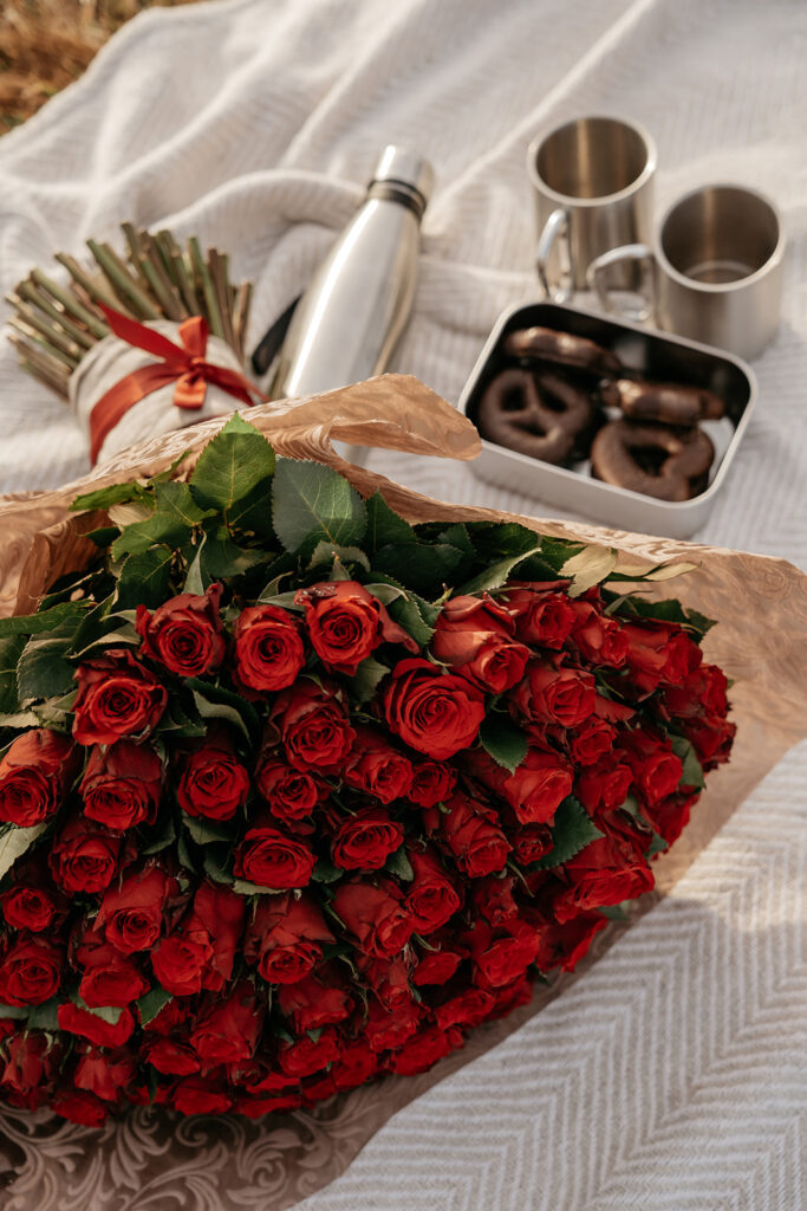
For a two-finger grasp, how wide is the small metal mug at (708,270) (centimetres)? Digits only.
9.6
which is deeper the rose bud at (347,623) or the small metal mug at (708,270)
small metal mug
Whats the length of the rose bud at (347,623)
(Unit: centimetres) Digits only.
5.2
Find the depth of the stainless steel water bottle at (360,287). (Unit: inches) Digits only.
43.9
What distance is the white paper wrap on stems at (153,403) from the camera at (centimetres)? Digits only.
103.7
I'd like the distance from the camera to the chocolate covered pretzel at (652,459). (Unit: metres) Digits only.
1.096
